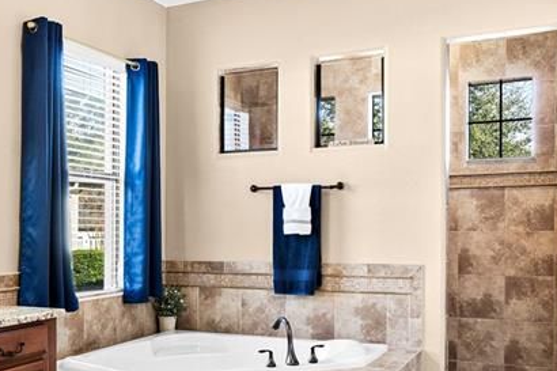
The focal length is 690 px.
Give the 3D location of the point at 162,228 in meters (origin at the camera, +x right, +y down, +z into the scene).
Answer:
(-0.85, 0.32, 4.93)

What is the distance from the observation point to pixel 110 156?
4619 millimetres

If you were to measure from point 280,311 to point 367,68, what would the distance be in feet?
6.80

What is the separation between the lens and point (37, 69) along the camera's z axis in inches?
146

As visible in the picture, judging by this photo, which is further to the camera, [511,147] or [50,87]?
[511,147]

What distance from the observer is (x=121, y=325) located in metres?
4.46

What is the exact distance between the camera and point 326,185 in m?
4.60

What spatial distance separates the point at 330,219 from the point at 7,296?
209cm

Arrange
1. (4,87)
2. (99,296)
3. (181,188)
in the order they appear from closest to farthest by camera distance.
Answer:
(4,87)
(99,296)
(181,188)

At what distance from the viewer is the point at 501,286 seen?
5217mm

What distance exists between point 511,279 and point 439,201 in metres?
1.28

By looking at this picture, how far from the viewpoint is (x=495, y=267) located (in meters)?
5.24

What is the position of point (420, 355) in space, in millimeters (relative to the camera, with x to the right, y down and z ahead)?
(853, 1044, 4230)

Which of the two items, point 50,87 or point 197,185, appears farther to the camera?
point 197,185

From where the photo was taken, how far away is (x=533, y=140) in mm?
5224

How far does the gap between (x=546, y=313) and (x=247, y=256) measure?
7.19 feet

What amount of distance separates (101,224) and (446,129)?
2.27 meters

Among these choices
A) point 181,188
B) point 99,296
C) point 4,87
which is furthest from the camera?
point 181,188

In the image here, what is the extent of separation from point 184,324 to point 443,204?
1969mm

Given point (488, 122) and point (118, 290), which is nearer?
point (118, 290)

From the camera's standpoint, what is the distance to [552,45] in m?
5.21

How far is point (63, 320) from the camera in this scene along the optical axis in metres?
3.90

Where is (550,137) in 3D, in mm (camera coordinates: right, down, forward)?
(1906, -314, 5147)
